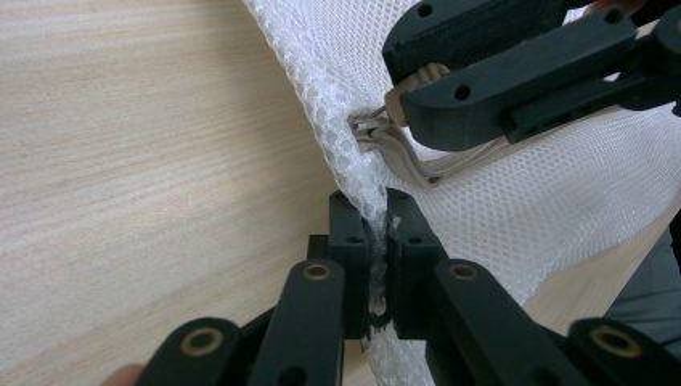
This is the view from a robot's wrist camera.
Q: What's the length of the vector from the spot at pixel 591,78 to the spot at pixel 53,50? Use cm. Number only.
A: 15.0
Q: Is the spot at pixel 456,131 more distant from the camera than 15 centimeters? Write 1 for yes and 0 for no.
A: 0
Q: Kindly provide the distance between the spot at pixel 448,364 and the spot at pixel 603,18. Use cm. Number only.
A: 6.7
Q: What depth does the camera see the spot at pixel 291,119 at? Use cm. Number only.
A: 14.2
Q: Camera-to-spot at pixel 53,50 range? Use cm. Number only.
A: 11.1
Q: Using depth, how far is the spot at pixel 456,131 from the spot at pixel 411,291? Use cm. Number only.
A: 3.5
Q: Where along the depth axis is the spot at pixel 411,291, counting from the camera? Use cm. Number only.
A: 7.3
